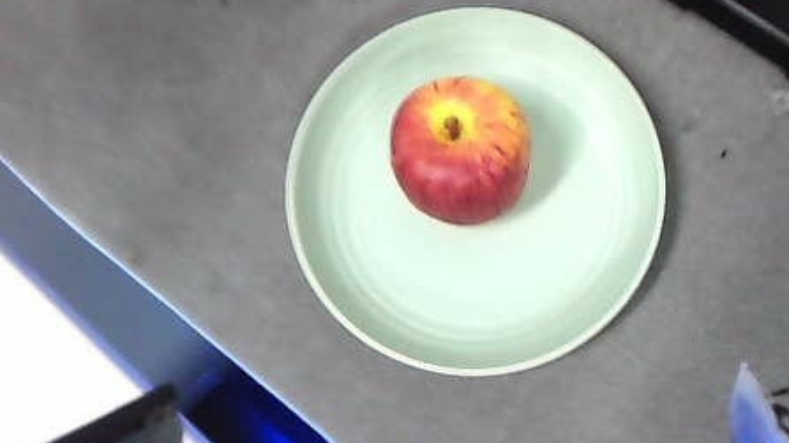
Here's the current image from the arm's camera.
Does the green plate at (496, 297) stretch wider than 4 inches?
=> Yes.
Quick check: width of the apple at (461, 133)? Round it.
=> Approx. 3 inches.
